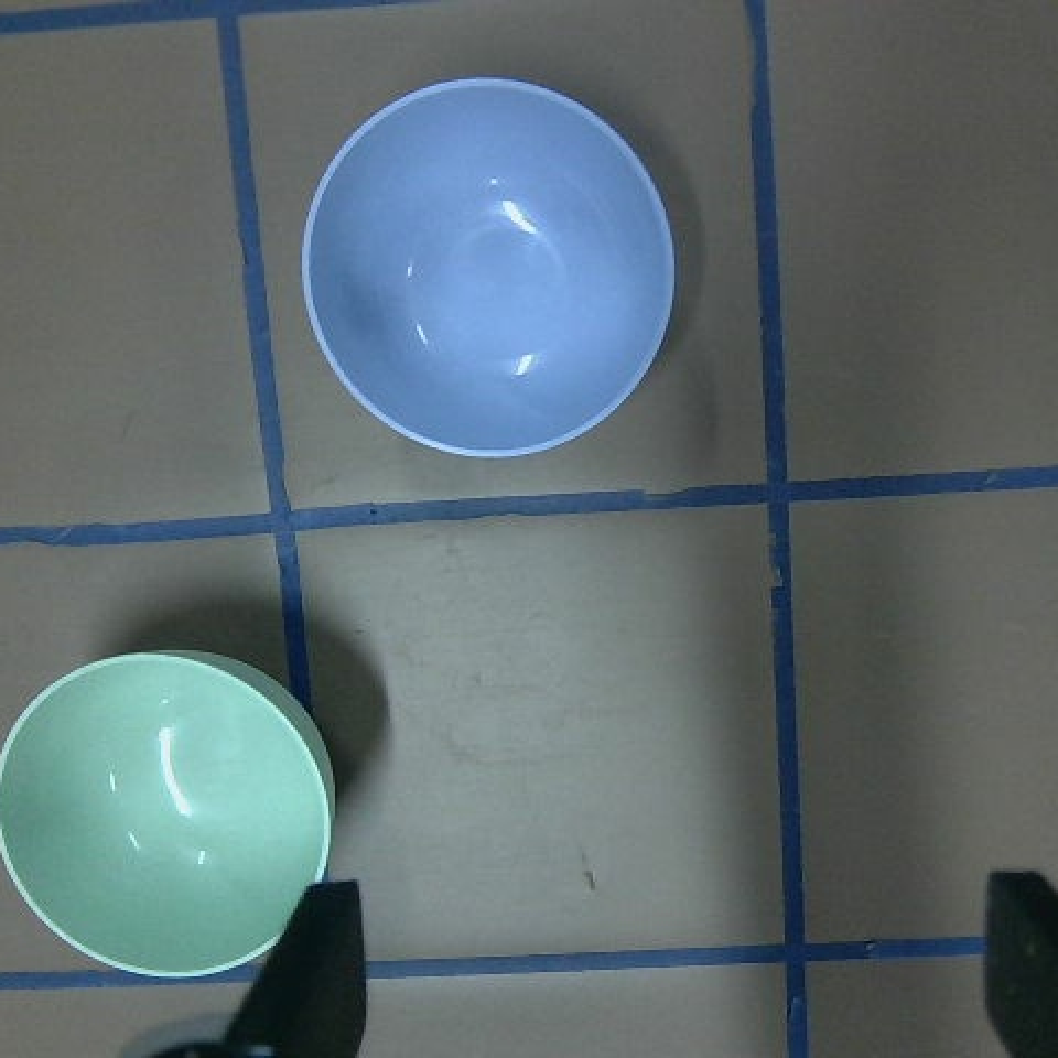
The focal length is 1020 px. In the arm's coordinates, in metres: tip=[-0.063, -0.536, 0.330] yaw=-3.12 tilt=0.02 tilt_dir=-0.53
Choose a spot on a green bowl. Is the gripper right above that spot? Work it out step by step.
Green bowl: at (164, 816)
Going straight down, the gripper lands at: (631, 578)
Offset right in the image ≈ -0.235 m
Offset up in the image ≈ -0.114 m
Image right, in the arm's axes = (cos(yaw), sin(yaw)) = (cos(-3.12), sin(-3.12)) = (-1.000, -0.022)
Image up, in the arm's axes = (-sin(yaw), cos(yaw)) = (0.022, -1.000)
Move = offset right × image right + offset up × image up = -0.235 × (-1.000, -0.022) + (-0.114) × (0.022, -1.000) = (0.232, 0.119) m
Target = tip + move = (-0.063, -0.536) + (0.232, 0.119) = (0.169, -0.417) m
Distance to move = √(0.232² + 0.119²) = 0.261 m
Lined up (within 0.02 m)? 0.261 ≥ 0.02, so no
